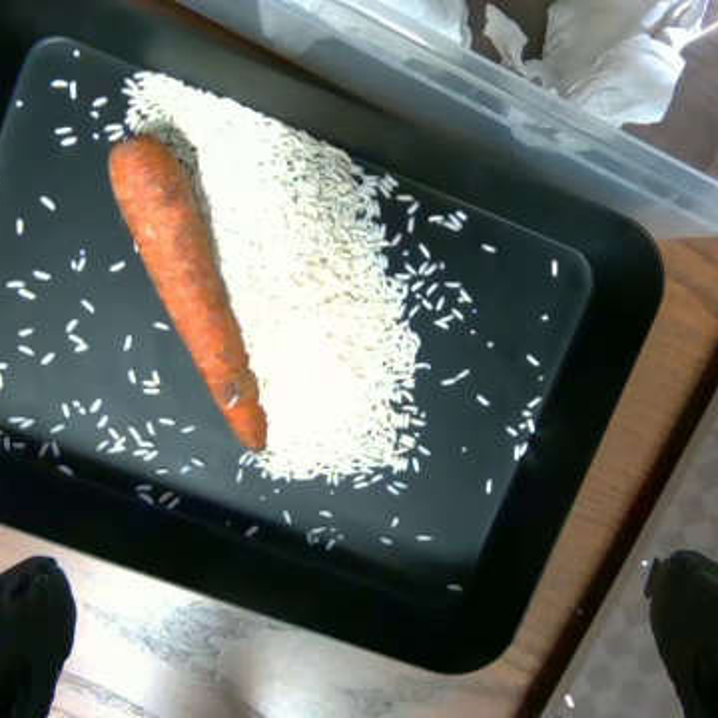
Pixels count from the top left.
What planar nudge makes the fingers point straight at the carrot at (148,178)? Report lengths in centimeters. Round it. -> 8 cm to the left and 3 cm up, roughly.
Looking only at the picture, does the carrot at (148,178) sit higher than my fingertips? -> Yes.
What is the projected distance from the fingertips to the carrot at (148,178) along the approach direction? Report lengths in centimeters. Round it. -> 17 cm or so.
